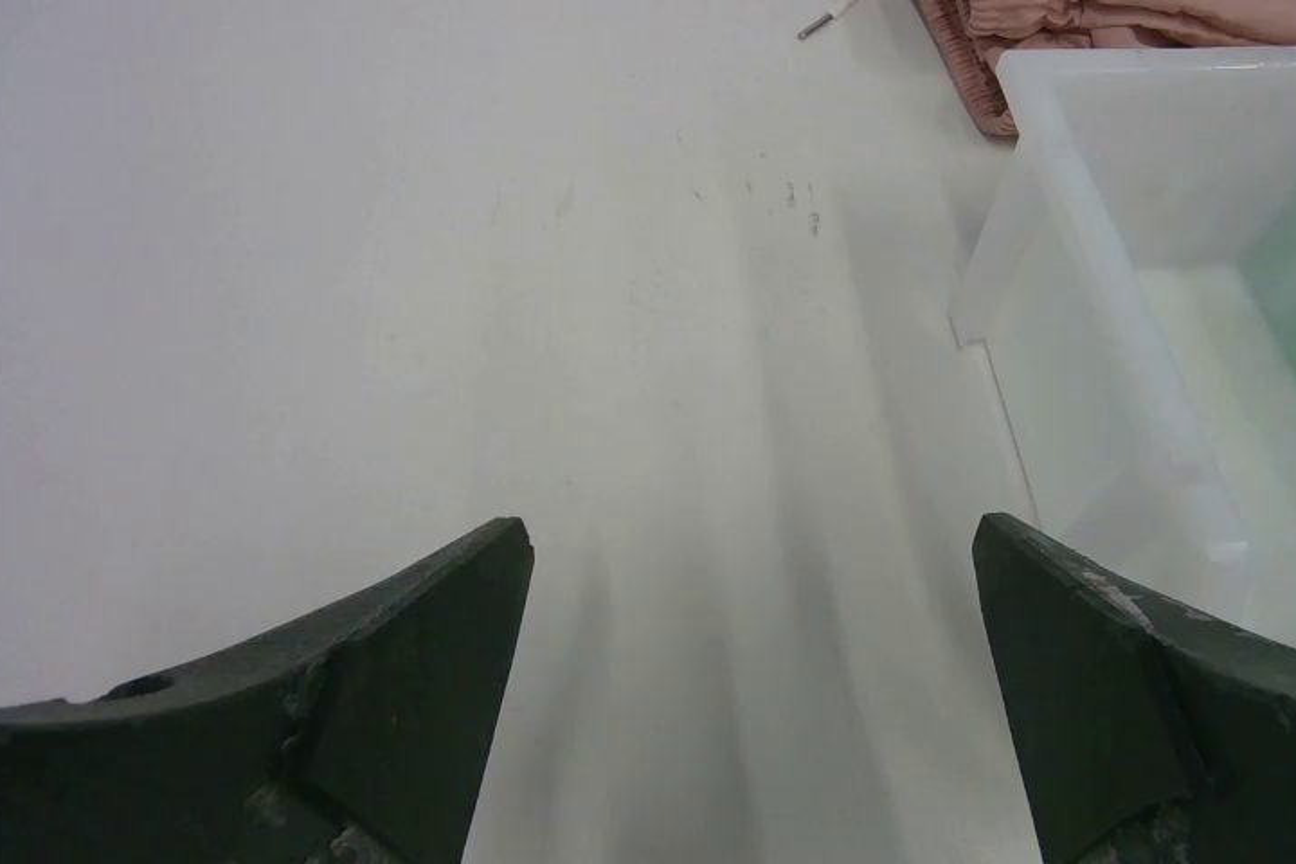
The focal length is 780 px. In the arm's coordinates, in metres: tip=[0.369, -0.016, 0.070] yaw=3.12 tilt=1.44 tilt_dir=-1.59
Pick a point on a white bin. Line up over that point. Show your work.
White bin: pixel (1235, 297)
Spot straight below the gripper: (751, 630)
Offset right in the picture ~ 0.165 m
Offset up in the picture ~ 0.114 m
Picture right, in the arm's axes = (cos(yaw), sin(yaw)) = (cos(3.12), sin(3.12)) = (-1.000, 0.022)
Picture up, in the arm's axes = (-sin(yaw), cos(yaw)) = (-0.022, -1.000)
Move = offset right * picture right + offset up * picture up = 0.165 * (-1.000, 0.022) + 0.114 * (-0.022, -1.000) = (-0.168, -0.110) m
New position = tip + move = (0.369, -0.016) + (-0.168, -0.110) = (0.201, -0.126) m
Length of the move = sqrt((-0.168)**2 + (-0.110)**2) = 0.201 m
Lined up before the move (within 0.02 m)? 0.201 >= 0.02, so no
